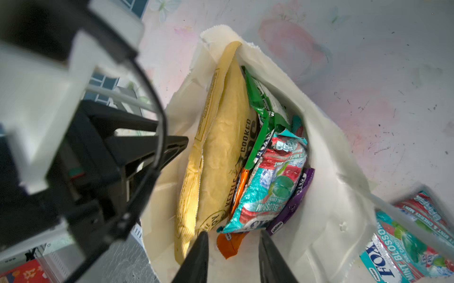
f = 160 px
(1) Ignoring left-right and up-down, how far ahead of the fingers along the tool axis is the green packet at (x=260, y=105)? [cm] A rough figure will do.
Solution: 10 cm
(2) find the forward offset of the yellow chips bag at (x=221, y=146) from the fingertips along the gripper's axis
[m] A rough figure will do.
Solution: 0.07 m
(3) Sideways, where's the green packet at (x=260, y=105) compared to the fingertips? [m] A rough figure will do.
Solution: right by 0.03 m
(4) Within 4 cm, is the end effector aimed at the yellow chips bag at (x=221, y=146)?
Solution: yes
